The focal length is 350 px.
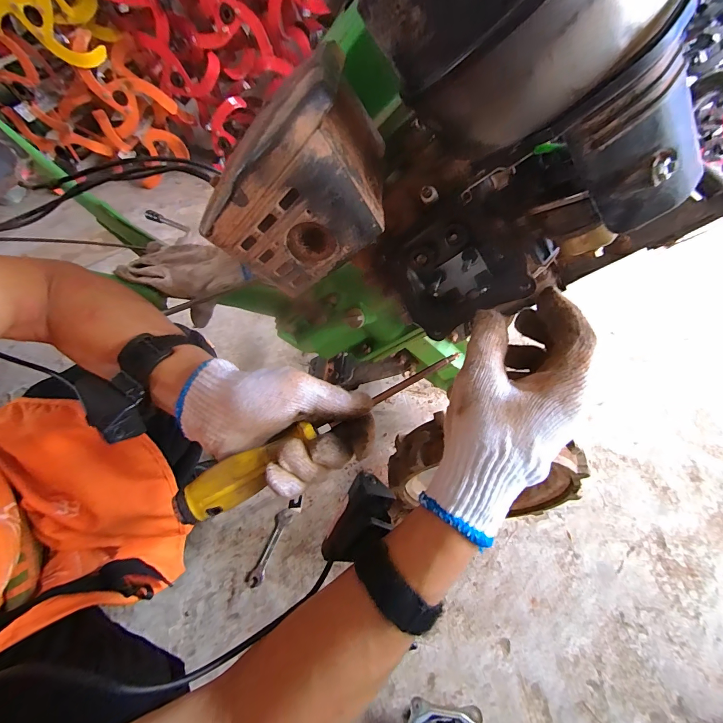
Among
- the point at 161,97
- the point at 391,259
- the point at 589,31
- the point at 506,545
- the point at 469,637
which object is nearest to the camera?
the point at 589,31

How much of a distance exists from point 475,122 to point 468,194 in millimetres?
70

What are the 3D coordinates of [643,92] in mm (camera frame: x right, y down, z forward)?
(141, -135, 173)

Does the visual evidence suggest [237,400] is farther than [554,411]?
Yes

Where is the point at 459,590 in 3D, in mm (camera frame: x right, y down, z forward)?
(193, 451, 680)

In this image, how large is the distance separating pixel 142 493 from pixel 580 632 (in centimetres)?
79.4

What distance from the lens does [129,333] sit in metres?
0.320

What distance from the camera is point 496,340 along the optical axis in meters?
0.253

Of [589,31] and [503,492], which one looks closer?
[589,31]

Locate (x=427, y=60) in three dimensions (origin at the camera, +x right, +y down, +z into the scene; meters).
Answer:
(0.034, -0.156, 0.179)

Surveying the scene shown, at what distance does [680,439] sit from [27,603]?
1.281 m

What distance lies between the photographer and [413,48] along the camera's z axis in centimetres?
17.9

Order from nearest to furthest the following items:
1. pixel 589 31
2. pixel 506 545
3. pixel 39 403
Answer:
pixel 589 31
pixel 39 403
pixel 506 545

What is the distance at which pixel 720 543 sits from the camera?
2.397ft

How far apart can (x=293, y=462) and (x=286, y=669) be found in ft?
0.435

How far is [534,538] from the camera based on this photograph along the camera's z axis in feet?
2.422

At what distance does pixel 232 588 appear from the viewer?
65.9 centimetres

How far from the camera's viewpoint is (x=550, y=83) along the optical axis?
0.170m

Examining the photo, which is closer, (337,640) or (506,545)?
(337,640)

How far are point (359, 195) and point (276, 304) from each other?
37.1cm

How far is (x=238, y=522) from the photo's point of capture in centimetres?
73.2

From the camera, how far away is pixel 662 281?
109.0 centimetres

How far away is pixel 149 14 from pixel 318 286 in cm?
134.1
